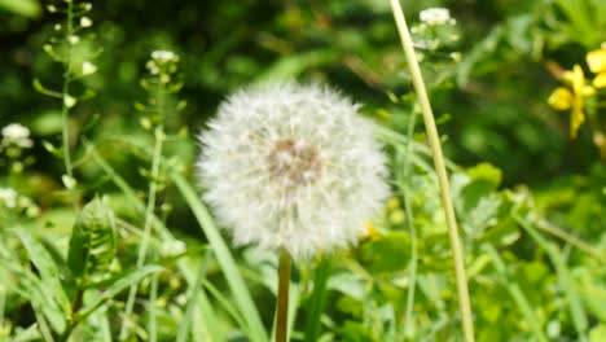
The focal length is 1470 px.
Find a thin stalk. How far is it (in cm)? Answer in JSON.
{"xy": [409, 228], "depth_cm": 45.6}
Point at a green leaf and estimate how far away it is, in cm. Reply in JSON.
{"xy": [45, 271], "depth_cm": 39.0}
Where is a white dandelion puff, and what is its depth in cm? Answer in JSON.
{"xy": [291, 169], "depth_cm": 40.0}
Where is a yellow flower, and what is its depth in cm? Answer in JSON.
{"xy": [572, 97], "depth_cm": 51.0}
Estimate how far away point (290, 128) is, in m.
0.41
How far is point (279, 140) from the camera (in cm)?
40.9
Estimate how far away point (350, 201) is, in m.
0.41
